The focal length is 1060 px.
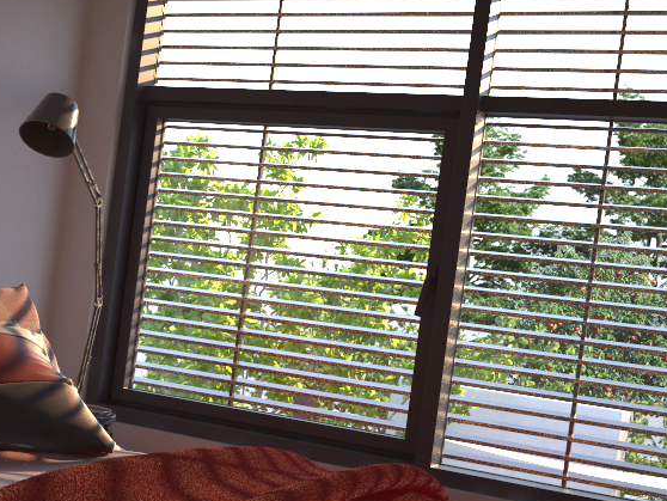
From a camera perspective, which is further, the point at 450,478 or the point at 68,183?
the point at 68,183

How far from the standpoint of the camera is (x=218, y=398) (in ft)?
14.4

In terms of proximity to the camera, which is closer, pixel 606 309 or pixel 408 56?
pixel 606 309

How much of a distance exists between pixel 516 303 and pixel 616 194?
52 centimetres

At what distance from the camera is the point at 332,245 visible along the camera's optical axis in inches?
168

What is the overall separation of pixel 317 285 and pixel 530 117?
103cm

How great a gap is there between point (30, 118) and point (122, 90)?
43.3 inches

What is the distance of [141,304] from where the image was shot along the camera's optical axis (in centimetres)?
455

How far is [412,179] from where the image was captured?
4171 mm

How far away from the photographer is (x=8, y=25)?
4.08 m

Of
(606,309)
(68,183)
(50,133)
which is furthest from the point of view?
(68,183)

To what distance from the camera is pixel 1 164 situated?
4.11 meters

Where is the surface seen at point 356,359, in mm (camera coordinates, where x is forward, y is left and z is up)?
(4180, -90, -429)

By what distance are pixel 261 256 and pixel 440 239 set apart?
30.2 inches

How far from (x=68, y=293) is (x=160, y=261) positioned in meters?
0.42

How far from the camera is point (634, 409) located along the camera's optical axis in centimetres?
380

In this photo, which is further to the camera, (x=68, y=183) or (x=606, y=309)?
(x=68, y=183)

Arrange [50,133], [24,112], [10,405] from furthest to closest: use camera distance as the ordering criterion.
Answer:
[24,112] → [50,133] → [10,405]

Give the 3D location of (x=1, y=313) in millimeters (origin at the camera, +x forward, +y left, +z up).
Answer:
(3249, 1043, -198)

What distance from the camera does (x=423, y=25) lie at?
4.22 m

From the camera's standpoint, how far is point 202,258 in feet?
14.7

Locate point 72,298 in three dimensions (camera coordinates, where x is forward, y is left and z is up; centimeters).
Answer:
(448, 112, -20)

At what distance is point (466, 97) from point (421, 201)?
0.43m
